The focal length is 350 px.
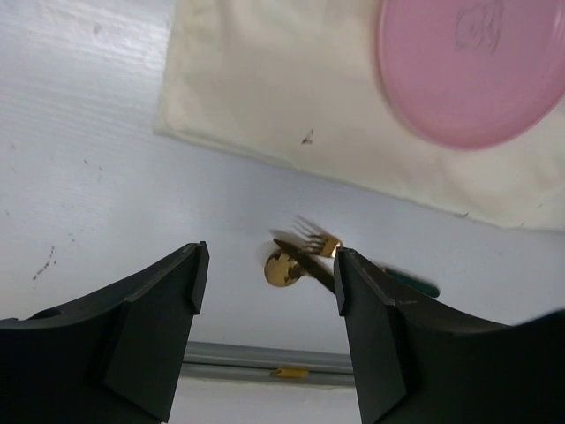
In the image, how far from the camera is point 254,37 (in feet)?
0.859

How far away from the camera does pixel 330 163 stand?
1.016 ft

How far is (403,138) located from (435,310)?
10.26 inches

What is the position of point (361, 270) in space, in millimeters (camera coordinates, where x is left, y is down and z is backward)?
(-26, 18, -113)

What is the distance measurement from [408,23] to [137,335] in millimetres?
298

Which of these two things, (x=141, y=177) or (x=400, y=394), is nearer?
(x=400, y=394)

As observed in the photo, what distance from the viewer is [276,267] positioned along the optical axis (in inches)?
12.96

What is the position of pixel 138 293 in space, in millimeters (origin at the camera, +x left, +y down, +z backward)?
(38, 21, -91)

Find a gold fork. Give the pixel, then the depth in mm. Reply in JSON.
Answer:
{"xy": [315, 237], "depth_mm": 344}

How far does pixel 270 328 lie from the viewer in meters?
0.379

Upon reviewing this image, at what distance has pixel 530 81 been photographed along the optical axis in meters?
0.313

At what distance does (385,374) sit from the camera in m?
0.084

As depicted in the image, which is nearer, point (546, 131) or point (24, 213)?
point (24, 213)

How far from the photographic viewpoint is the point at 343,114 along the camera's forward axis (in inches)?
11.63

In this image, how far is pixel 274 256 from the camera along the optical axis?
13.04 inches

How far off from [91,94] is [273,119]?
0.140 meters
